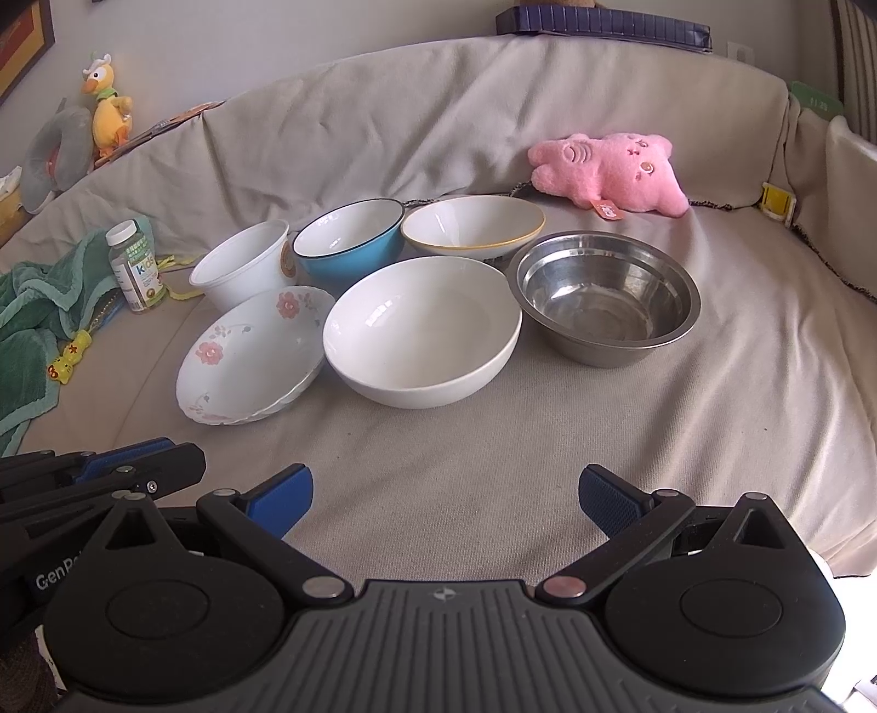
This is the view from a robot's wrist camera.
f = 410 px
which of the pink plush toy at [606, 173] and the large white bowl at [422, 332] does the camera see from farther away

the pink plush toy

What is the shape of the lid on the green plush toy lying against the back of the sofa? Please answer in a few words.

The plush is pink and has no lid.

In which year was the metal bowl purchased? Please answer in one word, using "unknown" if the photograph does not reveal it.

Unknown

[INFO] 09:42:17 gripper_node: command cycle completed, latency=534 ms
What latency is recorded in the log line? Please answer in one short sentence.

The recorded latency is 534 ms.

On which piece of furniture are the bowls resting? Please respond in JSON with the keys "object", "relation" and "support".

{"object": "bowls", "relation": "on", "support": "sofa"}

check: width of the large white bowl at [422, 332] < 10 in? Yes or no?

yes

